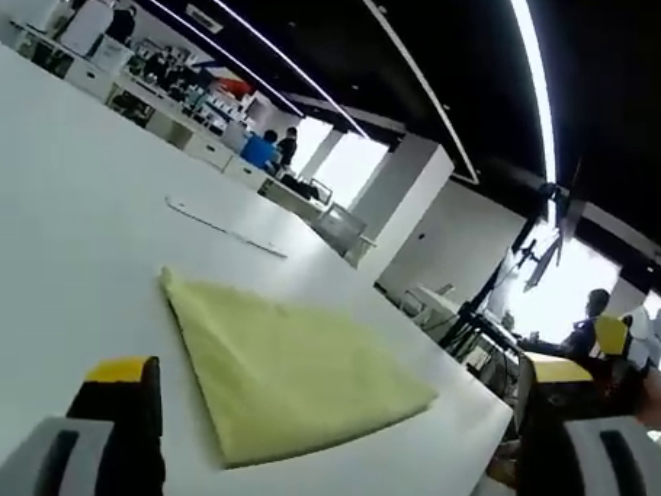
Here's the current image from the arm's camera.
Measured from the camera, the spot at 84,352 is 0.144 m away.
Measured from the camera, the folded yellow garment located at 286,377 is 0.284 m away.
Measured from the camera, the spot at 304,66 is 4.732 m away.
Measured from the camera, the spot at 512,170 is 3.827 m away.
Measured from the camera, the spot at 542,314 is 3.518 m away.
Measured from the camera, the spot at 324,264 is 0.867 m away.
